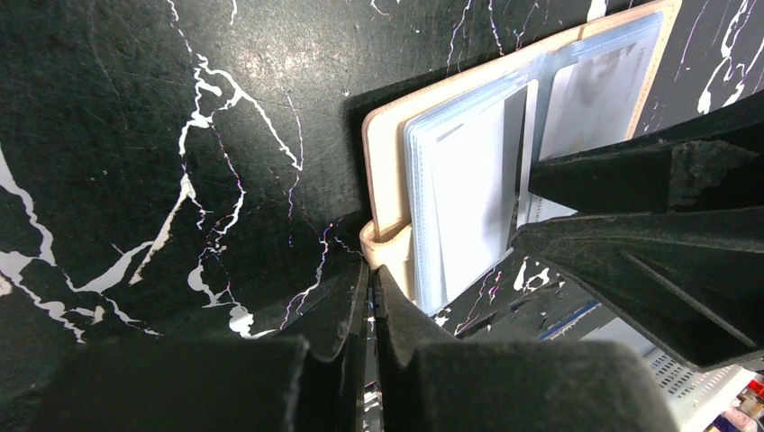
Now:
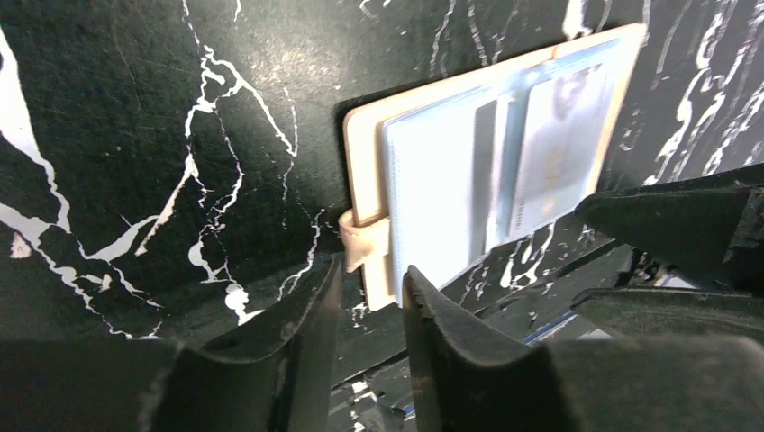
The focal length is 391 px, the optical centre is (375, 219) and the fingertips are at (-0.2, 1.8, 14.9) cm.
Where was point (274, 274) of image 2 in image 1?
[280, 293]
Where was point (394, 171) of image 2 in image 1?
[417, 175]
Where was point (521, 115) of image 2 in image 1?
[544, 104]
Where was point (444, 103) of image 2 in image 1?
[468, 98]
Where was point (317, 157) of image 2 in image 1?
[325, 169]
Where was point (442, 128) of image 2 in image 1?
[468, 124]
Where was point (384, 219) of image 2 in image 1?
[406, 227]
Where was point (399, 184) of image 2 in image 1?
[423, 189]
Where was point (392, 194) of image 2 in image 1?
[415, 200]
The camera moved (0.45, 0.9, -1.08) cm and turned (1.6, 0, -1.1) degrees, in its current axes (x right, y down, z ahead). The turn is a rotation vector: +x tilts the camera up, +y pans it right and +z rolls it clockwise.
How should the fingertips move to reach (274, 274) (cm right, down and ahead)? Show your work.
Match in image 1: (280, 293)
Lens distortion: small
With the camera's turn undone = (280, 293) rotated by (-1.6, 0, 1.1) degrees = (278, 303)
Shift in y = 303 − 274 = 29 px
Pixels from centre = 303 − 219 = 84 px
Depth = (focal length × move down − pixels from centre × move ahead) / shift = (391 × 0.9 − 84 × (-1.08)) / 29 = (351.9 − (-90.72)) / 29 = 442.62 / 29 = 15.3 cm
Right of the camera = (x − centre x) × depth / focal length = (274 − 375) × 15.3 / 391 = -4.0 cm
Down from the camera = (y − centre y) × depth / focal length = (274 − 219) × 15.3 / 391 = 2.2 cm
Offset = (right, down, depth) − fingertips = (-4.0, 2.2, 15.3) − (-0.2, 1.8, 14.9) = (-3.8, 0.4, 0.4) cm
Between the fingers? maybe
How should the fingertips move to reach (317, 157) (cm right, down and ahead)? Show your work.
Match in image 1: (325, 169)
Lens distortion: small
With the camera's turn undone = (325, 169) rotated by (-1.6, 0, 1.1) degrees = (326, 179)
Shift in y = 179 − 157 = 22 px
Pixels from centre = 179 − 219 = -40 px
Depth = (focal length × move down − pixels from centre × move ahead) / shift = (391 × 0.9 − (-40) × (-1.08)) / 22 = (351.9 − 43.2) / 22 = 308.7 / 22 = 14.0 cm
Right of the camera = (x − centre x) × depth / focal length = (317 − 375) × 14.0 / 391 = -2.1 cm
Down from the camera = (y − centre y) × depth / focal length = (157 − 219) × 14.0 / 391 = -2.2 cm
Offset = (right, down, depth) − fingertips = (-2.1, -2.2, 14.0) − (-0.2, 1.8, 14.9) = (-1.9, -4.0, -0.9) cm
Between the fingers? no
